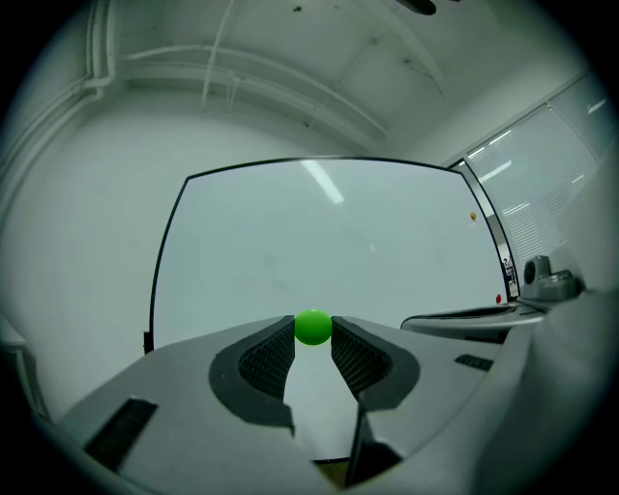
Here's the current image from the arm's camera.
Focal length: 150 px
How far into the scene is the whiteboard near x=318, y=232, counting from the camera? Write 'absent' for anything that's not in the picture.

0.347m

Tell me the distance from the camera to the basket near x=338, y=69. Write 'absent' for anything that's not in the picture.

absent

